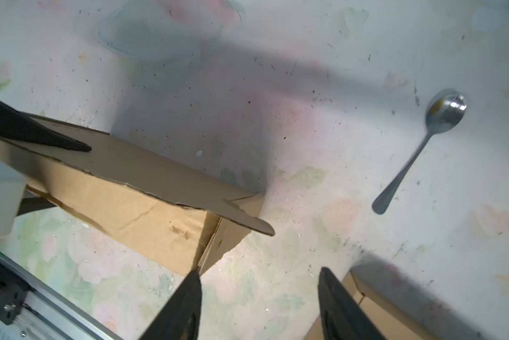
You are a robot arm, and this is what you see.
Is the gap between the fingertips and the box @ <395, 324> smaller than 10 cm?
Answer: no
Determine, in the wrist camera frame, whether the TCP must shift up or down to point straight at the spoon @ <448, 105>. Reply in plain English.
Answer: Camera frame says up.
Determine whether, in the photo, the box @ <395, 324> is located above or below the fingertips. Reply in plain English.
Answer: In the photo, the box @ <395, 324> is below the fingertips.
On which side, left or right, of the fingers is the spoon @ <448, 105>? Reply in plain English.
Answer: Hmm, right.
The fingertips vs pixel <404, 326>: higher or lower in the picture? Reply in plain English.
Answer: The fingertips are higher in the picture.
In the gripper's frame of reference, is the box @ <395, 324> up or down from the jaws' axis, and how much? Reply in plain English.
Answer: It's 16.5 cm down in the gripper's frame.
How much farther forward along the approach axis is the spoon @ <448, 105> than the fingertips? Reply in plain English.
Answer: Approximately 20.1 cm.
